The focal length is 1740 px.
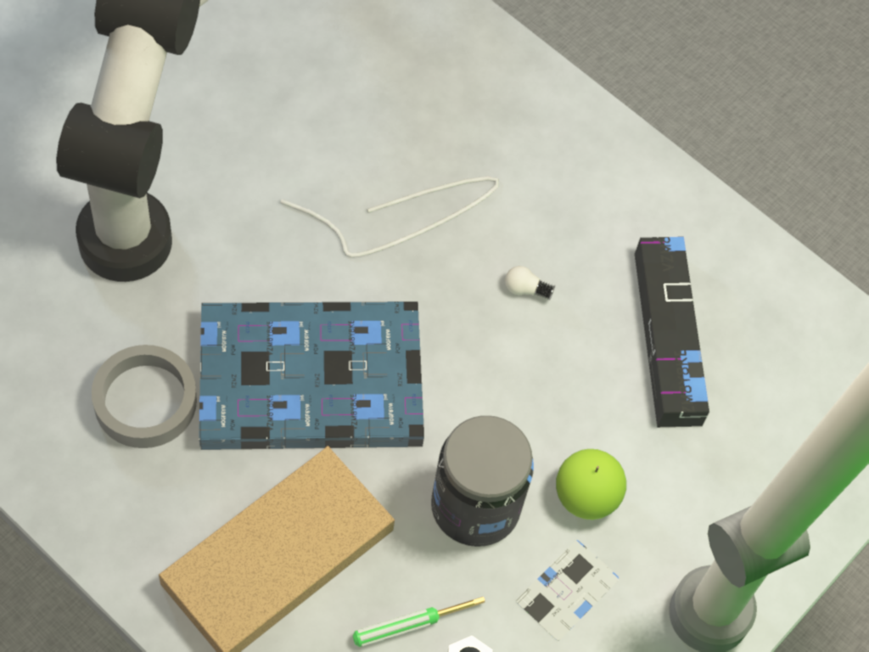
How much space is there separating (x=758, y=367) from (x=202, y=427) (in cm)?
54.9

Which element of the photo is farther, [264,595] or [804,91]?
[804,91]

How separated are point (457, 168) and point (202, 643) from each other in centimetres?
56.3

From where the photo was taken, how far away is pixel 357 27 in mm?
1882

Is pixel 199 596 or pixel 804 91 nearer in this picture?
pixel 199 596

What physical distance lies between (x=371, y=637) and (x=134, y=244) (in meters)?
0.450

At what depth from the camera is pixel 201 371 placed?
165.1cm

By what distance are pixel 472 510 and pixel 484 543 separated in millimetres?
80

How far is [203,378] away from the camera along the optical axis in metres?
1.648

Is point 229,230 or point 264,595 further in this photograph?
point 229,230

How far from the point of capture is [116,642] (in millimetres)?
2429

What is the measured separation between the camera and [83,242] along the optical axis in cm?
169.5

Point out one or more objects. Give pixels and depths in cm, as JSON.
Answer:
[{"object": "card", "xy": [567, 590], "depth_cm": 160.2}, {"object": "screwdriver", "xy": [406, 623], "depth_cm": 156.0}]

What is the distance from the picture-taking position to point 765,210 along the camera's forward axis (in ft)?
9.312

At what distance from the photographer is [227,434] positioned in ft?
5.325

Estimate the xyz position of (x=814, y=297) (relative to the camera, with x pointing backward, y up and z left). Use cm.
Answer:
(-176.6, 2.9, -38.5)

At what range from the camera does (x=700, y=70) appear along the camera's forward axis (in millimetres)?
2961

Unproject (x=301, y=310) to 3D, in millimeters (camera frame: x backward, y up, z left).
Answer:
(-1689, 15, 129)
